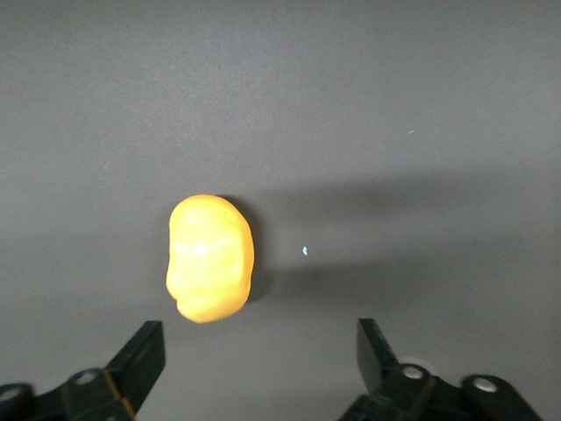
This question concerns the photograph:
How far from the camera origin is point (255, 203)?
0.273 metres

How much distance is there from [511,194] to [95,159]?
0.331 metres

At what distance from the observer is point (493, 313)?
0.933ft

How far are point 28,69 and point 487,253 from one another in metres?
0.389

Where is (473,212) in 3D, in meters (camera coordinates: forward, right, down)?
(0.268, 0.151, -0.001)

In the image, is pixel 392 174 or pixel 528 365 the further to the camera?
pixel 528 365

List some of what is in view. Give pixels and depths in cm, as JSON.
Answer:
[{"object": "potato", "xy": [211, 258], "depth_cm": 23.6}]

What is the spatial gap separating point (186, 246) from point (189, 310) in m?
0.048

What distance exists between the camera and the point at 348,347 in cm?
29.5

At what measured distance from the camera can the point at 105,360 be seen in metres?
0.305

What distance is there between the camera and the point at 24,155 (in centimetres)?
27.1

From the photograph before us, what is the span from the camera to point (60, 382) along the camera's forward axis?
31.0 centimetres

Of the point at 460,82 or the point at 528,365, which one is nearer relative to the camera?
the point at 460,82

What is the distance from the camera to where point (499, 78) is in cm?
24.9

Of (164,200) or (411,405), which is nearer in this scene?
(411,405)

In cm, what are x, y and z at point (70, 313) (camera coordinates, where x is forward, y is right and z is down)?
(29.7, -18.7, 8.7)

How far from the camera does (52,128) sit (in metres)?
0.266

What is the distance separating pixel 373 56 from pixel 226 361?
0.915 ft
